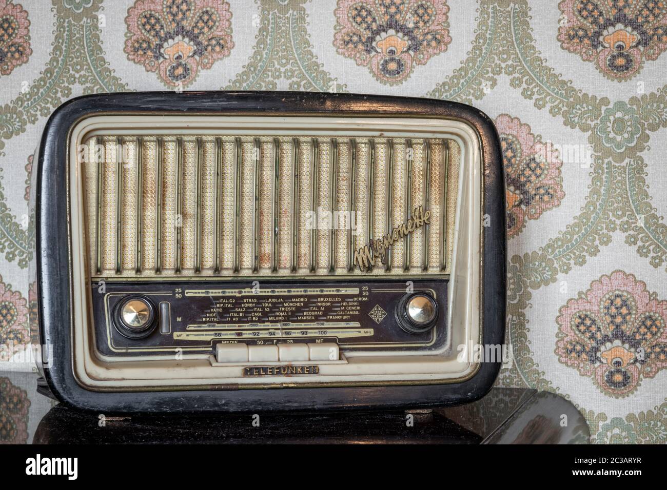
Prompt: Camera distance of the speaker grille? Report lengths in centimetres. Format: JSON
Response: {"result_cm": 58.6}

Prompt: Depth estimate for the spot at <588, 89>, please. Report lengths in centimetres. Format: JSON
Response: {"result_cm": 70.6}

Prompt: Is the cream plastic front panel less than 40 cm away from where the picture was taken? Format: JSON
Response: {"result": false}

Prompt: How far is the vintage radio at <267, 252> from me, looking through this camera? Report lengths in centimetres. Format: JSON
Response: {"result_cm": 59.0}

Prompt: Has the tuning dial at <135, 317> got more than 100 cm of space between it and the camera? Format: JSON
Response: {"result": false}

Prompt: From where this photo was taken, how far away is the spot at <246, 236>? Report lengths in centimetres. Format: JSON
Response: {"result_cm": 58.8}

